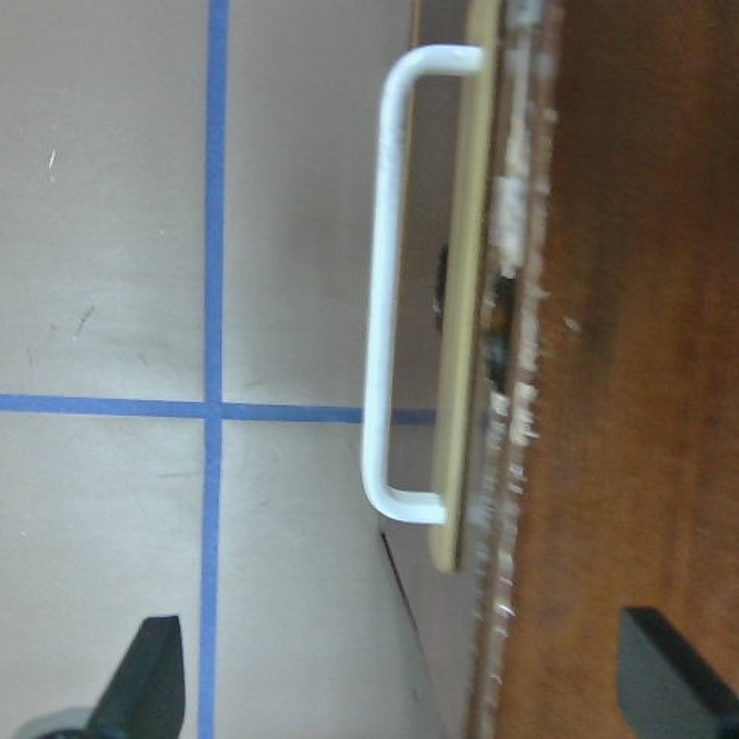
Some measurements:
Getting the fingertips onto the tan backplate at (462, 308) requires moving 26 millimetres right, 70 millimetres up and 78 millimetres forward.
Looking down the gripper's axis, the fingertips are behind the white bar handle at (377, 308) by 113 millimetres.
In tool coordinates, the vertical delta from the gripper's pointing axis to the white bar handle at (377, 308) is 69 millimetres up.
